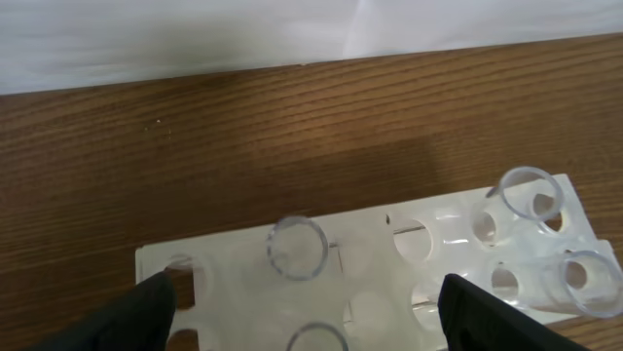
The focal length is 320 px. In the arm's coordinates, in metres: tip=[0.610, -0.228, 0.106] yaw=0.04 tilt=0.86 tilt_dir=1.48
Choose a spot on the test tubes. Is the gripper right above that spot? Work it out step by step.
Test tubes: pixel (296, 247)
Where the gripper would land: (301, 294)
Gap right in the picture ≈ -0.002 m
Gap up in the picture ≈ 0.016 m
Picture right, in the arm's axes = (cos(yaw), sin(yaw)) = (cos(0.04), sin(0.04)) = (0.999, 0.040)
Picture up, in the arm's axes = (-sin(yaw), cos(yaw)) = (-0.040, 0.999)
Move = gap right × picture right + gap up × picture up = -0.002 × (0.999, 0.040) + 0.016 × (-0.040, 0.999) = (-0.003, 0.016) m
New position = tip + move = (0.610, -0.228) + (-0.003, 0.016) = (0.607, -0.212) m
Length of the move = √((-0.003)² + 0.016²) = 0.016 m
Lined up (within 0.02 m)? 0.016 < 0.02, so yes
